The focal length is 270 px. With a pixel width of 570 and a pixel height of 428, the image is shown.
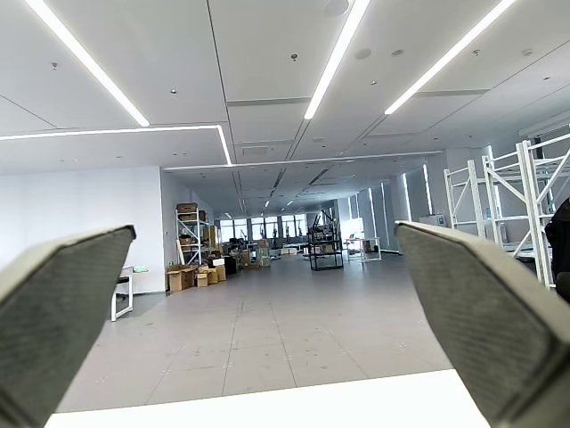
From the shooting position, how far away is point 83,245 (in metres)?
0.07

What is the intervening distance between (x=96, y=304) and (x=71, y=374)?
16 millimetres

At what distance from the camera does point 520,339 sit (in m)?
0.05

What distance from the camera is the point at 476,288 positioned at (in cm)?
5.7

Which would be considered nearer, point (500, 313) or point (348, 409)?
point (500, 313)

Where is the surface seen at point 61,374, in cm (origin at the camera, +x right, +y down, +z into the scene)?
(-4.9, 3.3, 5.9)

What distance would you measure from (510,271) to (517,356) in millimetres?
16

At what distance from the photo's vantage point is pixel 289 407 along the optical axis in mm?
419

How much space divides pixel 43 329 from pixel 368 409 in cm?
46.5

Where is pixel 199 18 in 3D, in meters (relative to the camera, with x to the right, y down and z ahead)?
(-0.549, -1.368, 1.787)

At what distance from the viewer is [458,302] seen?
62 millimetres

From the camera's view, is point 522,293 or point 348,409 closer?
point 522,293

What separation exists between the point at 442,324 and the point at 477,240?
23 mm

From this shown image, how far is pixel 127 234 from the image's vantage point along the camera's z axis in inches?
3.41

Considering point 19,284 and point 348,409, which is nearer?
point 19,284

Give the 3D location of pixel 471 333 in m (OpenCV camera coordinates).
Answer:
(0.041, 0.024, 0.059)

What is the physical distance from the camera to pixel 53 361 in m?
0.06

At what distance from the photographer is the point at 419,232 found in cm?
7.6

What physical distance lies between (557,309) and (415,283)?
0.114 feet

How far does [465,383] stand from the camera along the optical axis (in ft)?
0.21
